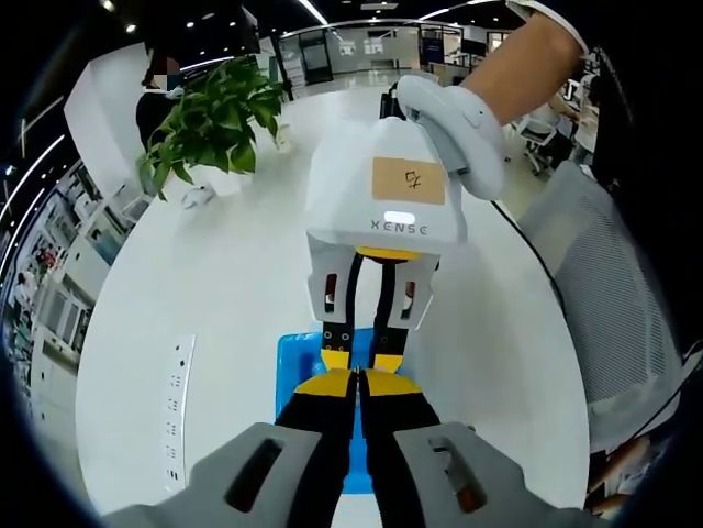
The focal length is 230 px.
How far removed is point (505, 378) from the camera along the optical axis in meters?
0.211

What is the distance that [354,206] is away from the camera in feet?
0.252

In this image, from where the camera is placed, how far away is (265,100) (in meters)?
0.380

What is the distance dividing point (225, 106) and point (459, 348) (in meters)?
0.558

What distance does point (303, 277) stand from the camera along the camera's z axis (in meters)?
0.342

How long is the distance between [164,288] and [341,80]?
5.831 m

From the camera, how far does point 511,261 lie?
30.8cm

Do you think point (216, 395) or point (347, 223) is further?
point (216, 395)

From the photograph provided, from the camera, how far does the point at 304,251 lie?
37.3cm

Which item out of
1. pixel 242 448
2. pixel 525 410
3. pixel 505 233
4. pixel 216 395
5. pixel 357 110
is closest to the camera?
pixel 242 448

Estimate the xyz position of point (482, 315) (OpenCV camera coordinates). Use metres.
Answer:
(0.165, 0.065, 0.267)

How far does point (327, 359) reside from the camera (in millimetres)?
157

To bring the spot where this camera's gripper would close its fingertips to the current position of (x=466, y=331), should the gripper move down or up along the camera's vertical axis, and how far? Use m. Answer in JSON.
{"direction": "down", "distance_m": 0.024}

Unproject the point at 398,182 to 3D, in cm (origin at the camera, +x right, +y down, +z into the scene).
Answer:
(1.4, -2.8, 7.5)

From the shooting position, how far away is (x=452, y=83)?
337.0 centimetres

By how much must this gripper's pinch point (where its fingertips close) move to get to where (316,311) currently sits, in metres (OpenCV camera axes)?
(-0.030, -0.027, 0.038)

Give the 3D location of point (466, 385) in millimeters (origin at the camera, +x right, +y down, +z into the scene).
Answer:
(126, 137, 218)

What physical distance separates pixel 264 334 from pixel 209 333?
0.103 metres

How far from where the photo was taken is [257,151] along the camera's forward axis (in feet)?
2.301

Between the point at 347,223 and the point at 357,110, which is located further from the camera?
the point at 357,110

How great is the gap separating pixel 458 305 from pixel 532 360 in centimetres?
13.1

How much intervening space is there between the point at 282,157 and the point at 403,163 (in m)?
0.655

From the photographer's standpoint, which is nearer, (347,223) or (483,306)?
(347,223)

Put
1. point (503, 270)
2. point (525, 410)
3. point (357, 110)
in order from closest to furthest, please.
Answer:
point (525, 410) < point (503, 270) < point (357, 110)

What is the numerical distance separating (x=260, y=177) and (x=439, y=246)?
1.994 feet

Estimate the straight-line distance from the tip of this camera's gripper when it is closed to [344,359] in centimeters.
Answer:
4.4

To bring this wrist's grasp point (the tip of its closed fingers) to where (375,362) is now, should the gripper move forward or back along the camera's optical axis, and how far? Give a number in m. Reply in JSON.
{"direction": "forward", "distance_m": 0.042}
